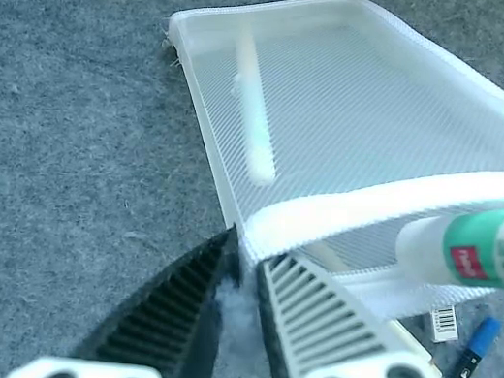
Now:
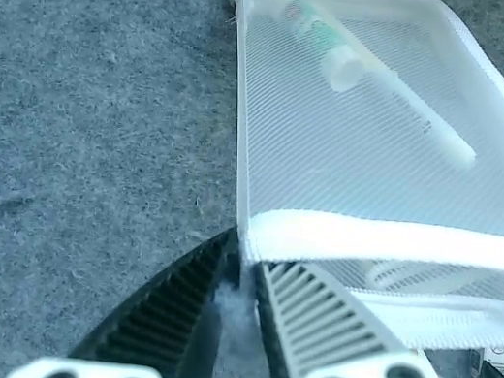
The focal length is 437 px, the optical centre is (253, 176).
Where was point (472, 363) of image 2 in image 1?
hidden
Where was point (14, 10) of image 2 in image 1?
out of view
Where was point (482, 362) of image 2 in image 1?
hidden
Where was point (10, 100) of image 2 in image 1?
out of view
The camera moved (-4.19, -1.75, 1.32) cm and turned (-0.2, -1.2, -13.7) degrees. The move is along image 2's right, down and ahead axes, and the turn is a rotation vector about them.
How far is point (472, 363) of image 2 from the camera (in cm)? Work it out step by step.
Same point in image 1: hidden, so can't triangulate
Depth by eye ≈ 26.4 cm
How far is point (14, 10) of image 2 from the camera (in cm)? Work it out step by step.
Same point in image 1: out of view, so can't triangulate
Depth by eye ≈ 26.9 cm
